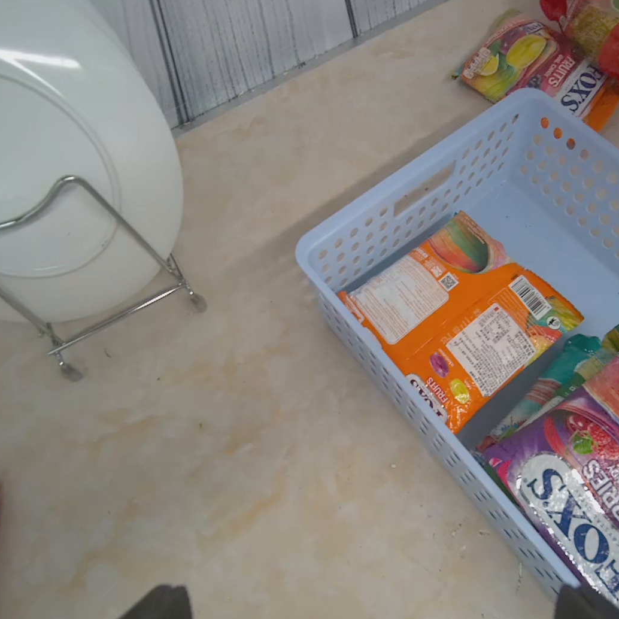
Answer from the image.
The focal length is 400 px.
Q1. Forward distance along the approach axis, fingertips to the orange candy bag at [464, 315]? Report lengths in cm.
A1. 22.6 centimeters

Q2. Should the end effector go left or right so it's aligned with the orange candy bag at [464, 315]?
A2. right

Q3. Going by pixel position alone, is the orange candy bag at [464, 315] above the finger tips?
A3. yes

